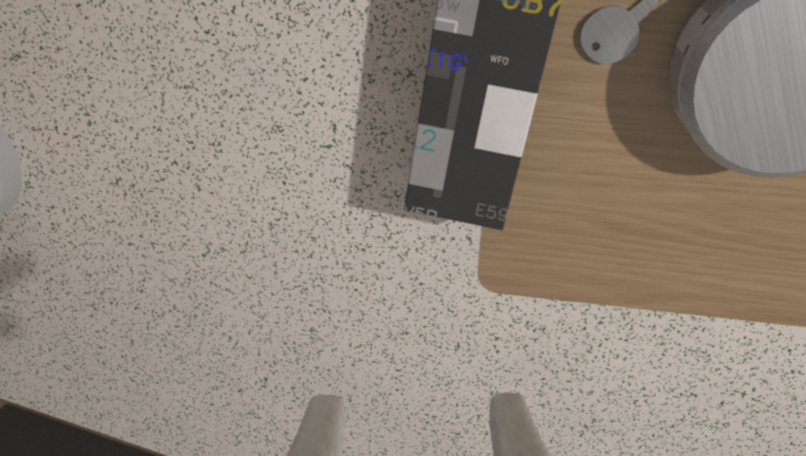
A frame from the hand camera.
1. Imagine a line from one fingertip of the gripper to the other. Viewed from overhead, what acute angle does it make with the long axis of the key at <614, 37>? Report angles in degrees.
32
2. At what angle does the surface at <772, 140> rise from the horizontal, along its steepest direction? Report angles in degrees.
0
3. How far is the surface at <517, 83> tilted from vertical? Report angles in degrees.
90
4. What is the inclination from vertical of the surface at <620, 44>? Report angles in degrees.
90
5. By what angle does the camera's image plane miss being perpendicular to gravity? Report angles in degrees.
30
